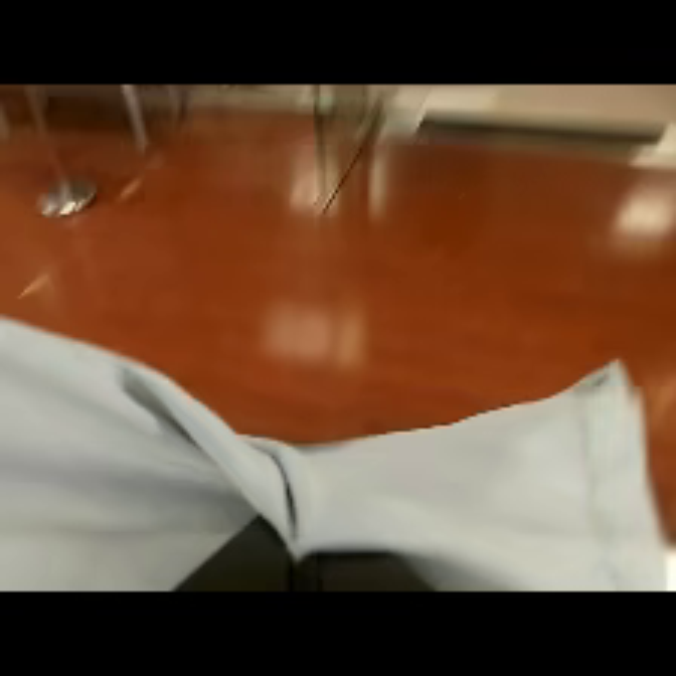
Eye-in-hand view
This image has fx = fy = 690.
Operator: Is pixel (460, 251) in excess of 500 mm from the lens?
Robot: Yes
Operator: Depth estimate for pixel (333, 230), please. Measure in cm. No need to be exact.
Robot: ~79 cm
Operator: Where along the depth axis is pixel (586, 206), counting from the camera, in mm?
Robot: ~760 mm
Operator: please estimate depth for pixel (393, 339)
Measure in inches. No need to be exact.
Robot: ~26 in
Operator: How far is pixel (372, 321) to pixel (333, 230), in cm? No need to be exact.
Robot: ~16 cm
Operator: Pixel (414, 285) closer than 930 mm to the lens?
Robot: Yes
